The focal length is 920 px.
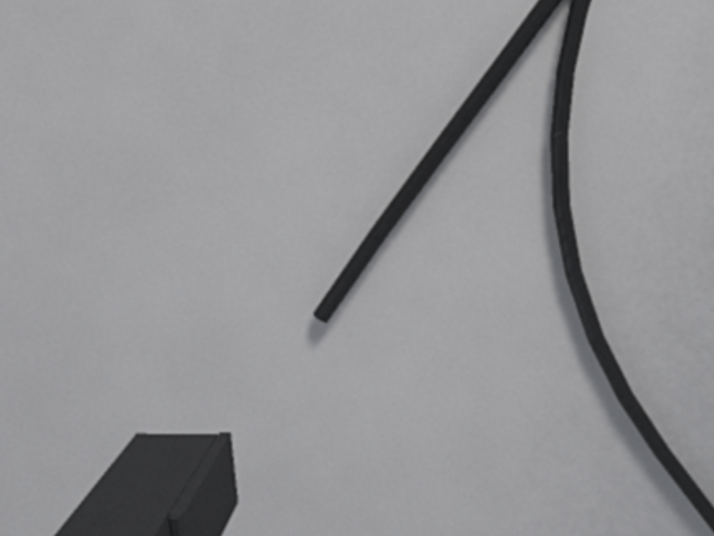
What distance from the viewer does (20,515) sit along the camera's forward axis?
207 millimetres

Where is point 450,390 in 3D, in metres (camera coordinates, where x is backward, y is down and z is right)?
(-0.187, 0.025, 0.019)

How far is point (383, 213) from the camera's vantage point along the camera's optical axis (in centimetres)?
17.6

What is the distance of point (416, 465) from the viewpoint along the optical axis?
192mm

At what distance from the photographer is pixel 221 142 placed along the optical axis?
0.18m

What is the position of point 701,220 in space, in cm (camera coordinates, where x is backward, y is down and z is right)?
(-17.1, -1.0, 6.6)

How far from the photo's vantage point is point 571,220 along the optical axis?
0.17 metres

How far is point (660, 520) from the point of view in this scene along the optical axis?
0.19 m

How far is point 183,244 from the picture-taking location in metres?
0.18

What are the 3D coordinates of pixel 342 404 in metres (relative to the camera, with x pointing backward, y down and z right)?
(-0.191, 0.028, -0.003)

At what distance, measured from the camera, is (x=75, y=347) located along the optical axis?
194mm

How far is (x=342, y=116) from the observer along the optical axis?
0.17 meters
